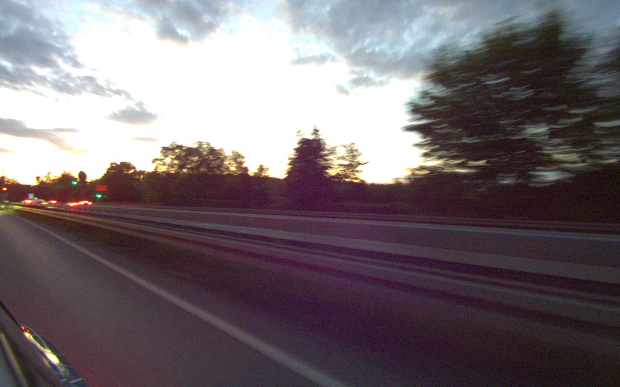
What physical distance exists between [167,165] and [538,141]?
59.2m

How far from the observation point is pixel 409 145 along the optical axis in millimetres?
23316

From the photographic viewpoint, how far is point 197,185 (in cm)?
5654

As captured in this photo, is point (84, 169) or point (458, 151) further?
point (458, 151)

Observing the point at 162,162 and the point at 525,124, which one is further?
the point at 162,162

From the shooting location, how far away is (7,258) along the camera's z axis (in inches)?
313

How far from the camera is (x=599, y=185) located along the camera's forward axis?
16.5 m

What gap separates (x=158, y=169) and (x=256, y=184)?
64.4 ft

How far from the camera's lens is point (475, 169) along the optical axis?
2096 centimetres

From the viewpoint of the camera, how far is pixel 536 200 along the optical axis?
58.1ft

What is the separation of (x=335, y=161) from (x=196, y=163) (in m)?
23.7

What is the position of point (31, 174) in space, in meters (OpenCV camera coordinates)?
(-52.52, -3.24, 61.90)

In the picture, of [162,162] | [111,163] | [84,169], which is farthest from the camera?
[111,163]

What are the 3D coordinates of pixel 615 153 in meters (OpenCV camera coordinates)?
(13.99, -1.73, 14.53)

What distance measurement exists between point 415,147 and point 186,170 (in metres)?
46.9

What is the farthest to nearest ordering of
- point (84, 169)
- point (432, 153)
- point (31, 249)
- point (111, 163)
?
point (111, 163) → point (432, 153) → point (84, 169) → point (31, 249)

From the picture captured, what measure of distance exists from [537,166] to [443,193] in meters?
5.93

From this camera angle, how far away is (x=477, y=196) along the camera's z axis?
1946 centimetres

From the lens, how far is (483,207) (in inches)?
764

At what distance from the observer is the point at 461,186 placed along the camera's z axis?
20.4 metres

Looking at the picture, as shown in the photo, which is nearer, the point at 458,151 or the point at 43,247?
the point at 43,247

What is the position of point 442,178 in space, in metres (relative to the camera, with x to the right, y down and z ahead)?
(8.88, -0.90, 20.81)

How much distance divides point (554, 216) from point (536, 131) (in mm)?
5326
